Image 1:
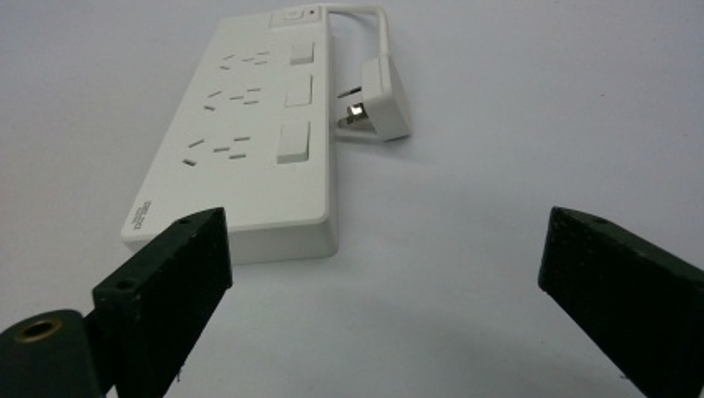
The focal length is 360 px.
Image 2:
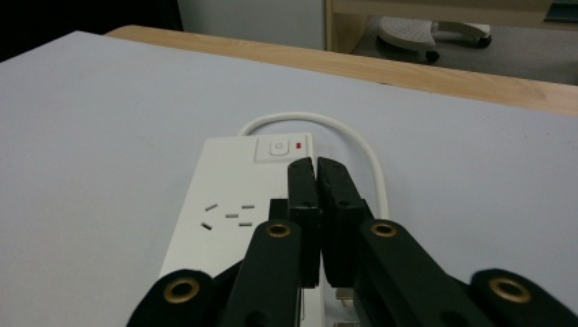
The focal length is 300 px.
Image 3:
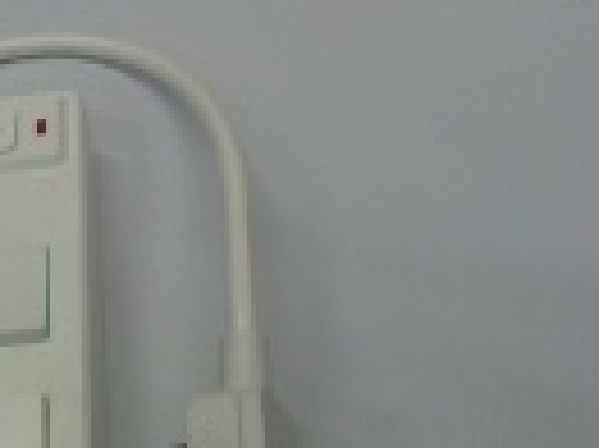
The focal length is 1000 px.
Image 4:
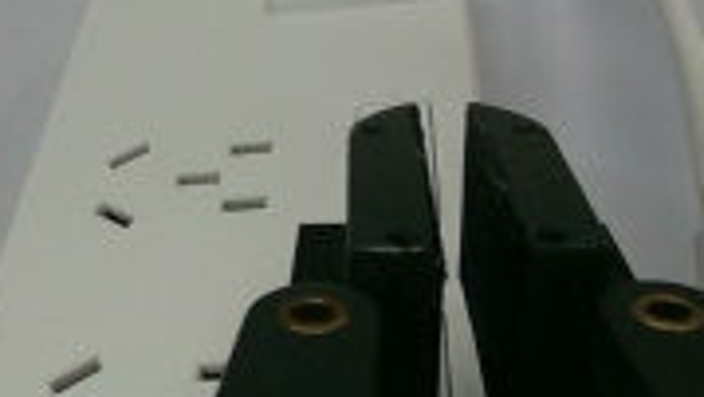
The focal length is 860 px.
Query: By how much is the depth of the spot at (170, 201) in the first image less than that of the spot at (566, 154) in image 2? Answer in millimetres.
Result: 64
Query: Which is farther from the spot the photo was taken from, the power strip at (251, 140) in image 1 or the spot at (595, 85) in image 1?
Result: spot at (595, 85) in image 1
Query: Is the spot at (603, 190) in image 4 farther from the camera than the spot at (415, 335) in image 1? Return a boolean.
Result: true
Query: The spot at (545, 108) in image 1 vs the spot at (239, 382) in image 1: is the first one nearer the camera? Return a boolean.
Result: false
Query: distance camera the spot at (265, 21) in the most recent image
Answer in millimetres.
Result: 177
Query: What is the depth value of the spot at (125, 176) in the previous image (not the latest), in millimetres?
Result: 294
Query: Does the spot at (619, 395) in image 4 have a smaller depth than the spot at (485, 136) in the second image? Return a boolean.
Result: true
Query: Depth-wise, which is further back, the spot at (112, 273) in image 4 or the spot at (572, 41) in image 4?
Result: spot at (572, 41) in image 4
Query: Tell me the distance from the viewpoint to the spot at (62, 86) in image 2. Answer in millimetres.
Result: 379
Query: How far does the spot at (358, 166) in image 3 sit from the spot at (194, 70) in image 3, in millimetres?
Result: 67
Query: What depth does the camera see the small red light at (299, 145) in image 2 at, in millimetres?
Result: 214
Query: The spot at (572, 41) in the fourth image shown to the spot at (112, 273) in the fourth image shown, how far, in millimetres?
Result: 116
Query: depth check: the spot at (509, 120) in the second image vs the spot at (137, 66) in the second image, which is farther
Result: spot at (137, 66) in the second image
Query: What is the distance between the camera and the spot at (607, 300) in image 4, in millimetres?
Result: 73
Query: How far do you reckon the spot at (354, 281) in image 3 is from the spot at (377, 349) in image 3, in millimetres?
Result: 22
